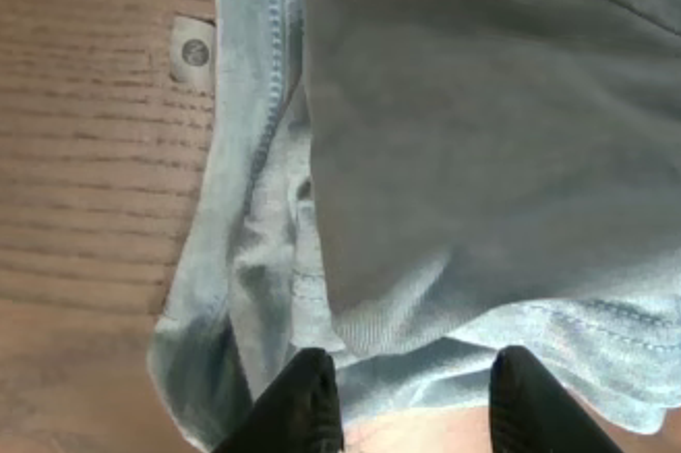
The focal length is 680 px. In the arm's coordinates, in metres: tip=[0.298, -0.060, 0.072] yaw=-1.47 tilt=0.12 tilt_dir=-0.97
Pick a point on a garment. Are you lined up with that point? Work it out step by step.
Garment: pixel (646, 71)
Going straight down, the gripper lands at: (384, 203)
Gap right in the picture ≈ 0.063 m
Gap up in the picture ≈ 0.023 m
Picture right, in the arm's axes = (cos(yaw), sin(yaw)) = (cos(-1.47), sin(-1.47)) = (0.101, -0.995)
Picture up, in the arm's axes = (-sin(yaw), cos(yaw)) = (0.995, 0.101)
Move = gap right × picture right + gap up × picture up = 0.063 × (0.101, -0.995) + 0.023 × (0.995, 0.101) = (0.029, -0.060) m
Goal = tip + move = (0.298, -0.060) + (0.029, -0.060) = (0.327, -0.120) m
Distance to move = √(0.029² + (-0.060)²) = 0.067 m
Lined up (within 0.02 m)? 0.067 ≥ 0.02, so no
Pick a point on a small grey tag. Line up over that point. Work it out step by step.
Small grey tag: pixel (191, 29)
Going straight down, the gripper lands at: (384, 203)
Gap right in the picture ≈ -0.043 m
Gap up in the picture ≈ 0.031 m
Picture right, in the arm's axes = (cos(yaw), sin(yaw)) = (cos(-1.47), sin(-1.47)) = (0.101, -0.995)
Picture up, in the arm's axes = (-sin(yaw), cos(yaw)) = (0.995, 0.101)
Move = gap right × picture right + gap up × picture up = -0.043 × (0.101, -0.995) + 0.031 × (0.995, 0.101) = (0.027, 0.046) m
Goal = tip + move = (0.298, -0.060) + (0.027, 0.046) = (0.325, -0.014) m
Distance to move = √(0.027² + 0.046²) = 0.053 m
Lined up before moving (within 0.02 m)? 0.053 ≥ 0.02, so no
